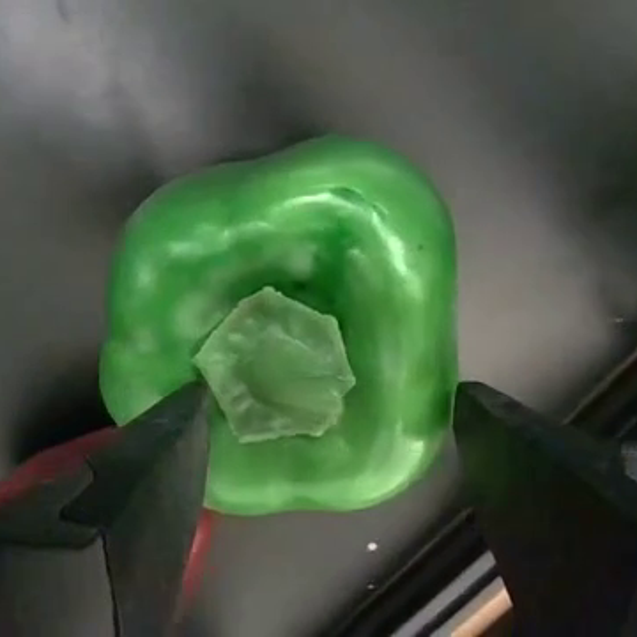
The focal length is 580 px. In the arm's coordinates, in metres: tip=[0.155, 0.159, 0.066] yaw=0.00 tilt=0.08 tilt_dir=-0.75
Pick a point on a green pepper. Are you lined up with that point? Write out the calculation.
Green pepper: pixel (280, 337)
Where the gripper would land: (349, 412)
Gap right in the picture ≈ -0.013 m
Gap up in the picture ≈ 0.015 m
Picture right, in the arm's axes = (cos(yaw), sin(yaw)) = (cos(0.00), sin(0.00)) = (1.000, 0.000)
Picture up, in the arm's axes = (-sin(yaw), cos(yaw)) = (0.000, 1.000)
Move = gap right * picture right + gap up * picture up = -0.013 * (1.000, 0.000) + 0.015 * (0.000, 1.000) = (-0.013, 0.015) m
Goal = tip + move = (0.155, 0.159) + (-0.013, 0.015) = (0.142, 0.174) m
Distance to move = sqrt((-0.013)^2 + 0.015^2) = 0.01985 m
Lined up (within 0.02 m)? 0.01985 < 0.02, so yes
